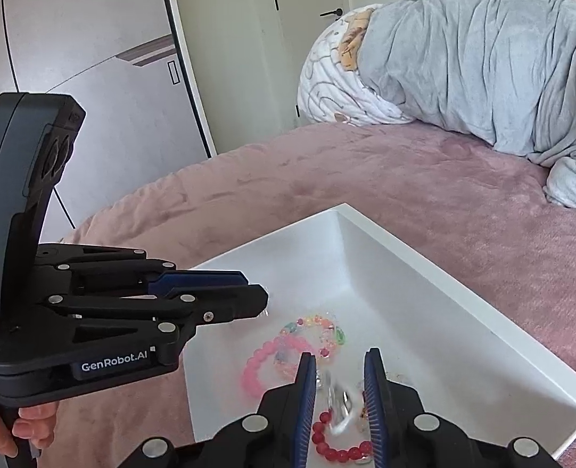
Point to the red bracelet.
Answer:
(335, 446)

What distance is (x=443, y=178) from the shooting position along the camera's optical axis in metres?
0.55

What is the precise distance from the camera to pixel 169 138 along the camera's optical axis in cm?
173.2

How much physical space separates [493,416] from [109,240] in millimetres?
671

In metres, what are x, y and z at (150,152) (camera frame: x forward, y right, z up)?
(1.705, -0.783, 0.472)

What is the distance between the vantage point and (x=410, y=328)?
0.808 ft

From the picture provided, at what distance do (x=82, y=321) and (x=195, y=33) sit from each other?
2.48m

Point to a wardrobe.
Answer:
[74,29]

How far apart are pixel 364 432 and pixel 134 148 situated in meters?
1.83

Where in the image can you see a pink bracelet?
[255,361]

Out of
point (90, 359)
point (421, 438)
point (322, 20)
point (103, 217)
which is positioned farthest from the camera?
point (322, 20)

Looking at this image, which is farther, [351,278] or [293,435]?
[351,278]

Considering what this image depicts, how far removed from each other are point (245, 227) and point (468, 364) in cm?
41.8

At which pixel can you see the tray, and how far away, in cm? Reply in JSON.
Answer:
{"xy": [447, 306], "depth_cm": 18.4}

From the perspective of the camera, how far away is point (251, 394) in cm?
26.1

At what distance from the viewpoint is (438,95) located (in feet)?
2.13

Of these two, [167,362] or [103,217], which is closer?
[167,362]

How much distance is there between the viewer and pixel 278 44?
7.641 ft

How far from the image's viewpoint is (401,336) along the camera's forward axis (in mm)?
271

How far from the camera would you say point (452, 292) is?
0.18 metres

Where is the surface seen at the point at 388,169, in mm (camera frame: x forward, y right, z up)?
(612, 192, 131)
